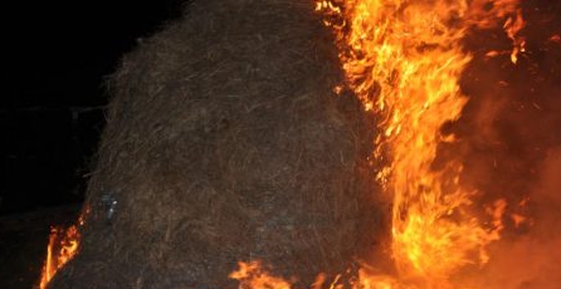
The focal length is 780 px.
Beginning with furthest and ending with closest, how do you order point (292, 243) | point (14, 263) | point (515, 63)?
point (14, 263) > point (515, 63) > point (292, 243)

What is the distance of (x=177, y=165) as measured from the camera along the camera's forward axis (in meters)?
4.87

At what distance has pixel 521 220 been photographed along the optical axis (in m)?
6.08

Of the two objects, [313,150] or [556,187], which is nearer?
[313,150]

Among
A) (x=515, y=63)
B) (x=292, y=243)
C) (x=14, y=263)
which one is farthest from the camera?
(x=14, y=263)

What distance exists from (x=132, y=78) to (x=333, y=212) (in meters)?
1.66

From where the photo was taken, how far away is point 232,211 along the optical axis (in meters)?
4.76

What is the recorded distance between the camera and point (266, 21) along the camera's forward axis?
5140 mm

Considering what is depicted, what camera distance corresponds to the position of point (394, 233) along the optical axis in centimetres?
499

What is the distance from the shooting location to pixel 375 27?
5072mm

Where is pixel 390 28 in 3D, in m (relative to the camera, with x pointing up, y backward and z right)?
(0.75, -5.06, 0.71)

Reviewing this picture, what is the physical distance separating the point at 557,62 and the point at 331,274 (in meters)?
3.00

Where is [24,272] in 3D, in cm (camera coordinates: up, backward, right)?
(-120, -733, -239)

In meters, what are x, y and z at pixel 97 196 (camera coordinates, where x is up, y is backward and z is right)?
(-0.34, -5.09, -1.19)

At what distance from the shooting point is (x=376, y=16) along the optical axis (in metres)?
5.08

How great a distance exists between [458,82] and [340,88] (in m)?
1.11

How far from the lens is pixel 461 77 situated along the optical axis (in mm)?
5804

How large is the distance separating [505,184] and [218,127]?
2.56 m

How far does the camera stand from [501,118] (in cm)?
623

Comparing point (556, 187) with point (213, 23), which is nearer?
point (213, 23)

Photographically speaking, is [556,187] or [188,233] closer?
[188,233]

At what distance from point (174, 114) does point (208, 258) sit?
94 centimetres

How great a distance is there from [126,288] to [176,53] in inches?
61.6
